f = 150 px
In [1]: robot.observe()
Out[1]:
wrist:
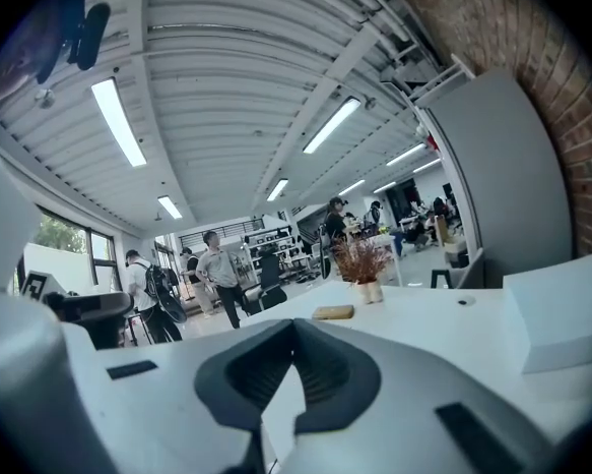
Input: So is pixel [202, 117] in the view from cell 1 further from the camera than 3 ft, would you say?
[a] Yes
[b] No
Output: a
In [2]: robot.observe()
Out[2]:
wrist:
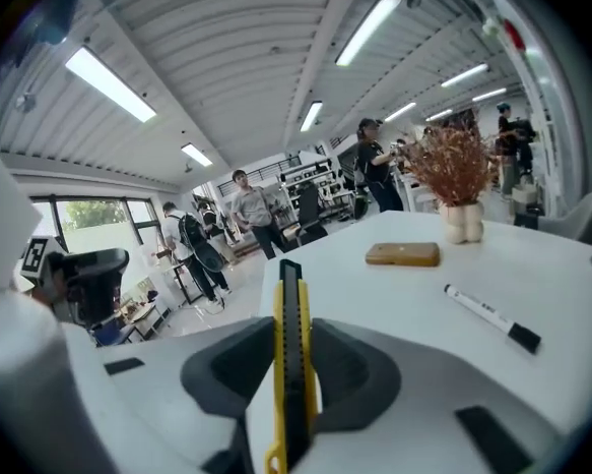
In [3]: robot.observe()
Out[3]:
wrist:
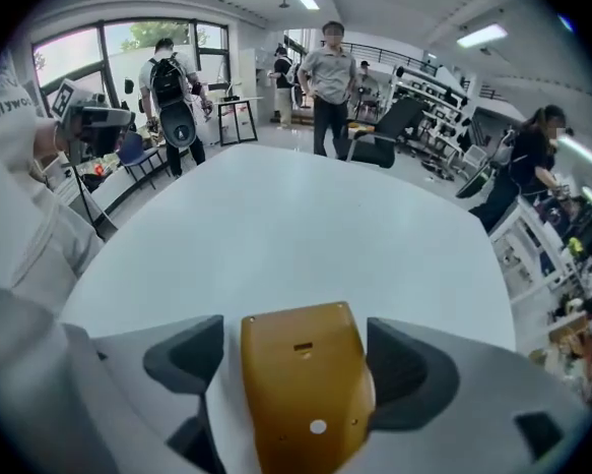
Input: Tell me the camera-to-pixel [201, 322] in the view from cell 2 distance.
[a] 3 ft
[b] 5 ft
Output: b
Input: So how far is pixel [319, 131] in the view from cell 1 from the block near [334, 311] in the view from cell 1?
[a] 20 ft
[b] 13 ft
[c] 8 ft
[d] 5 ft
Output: c
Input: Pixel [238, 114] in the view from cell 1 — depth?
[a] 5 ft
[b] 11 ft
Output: a
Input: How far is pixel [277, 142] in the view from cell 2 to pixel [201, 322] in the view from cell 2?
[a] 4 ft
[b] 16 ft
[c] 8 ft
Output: b
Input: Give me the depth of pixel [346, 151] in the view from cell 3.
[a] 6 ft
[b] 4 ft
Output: b
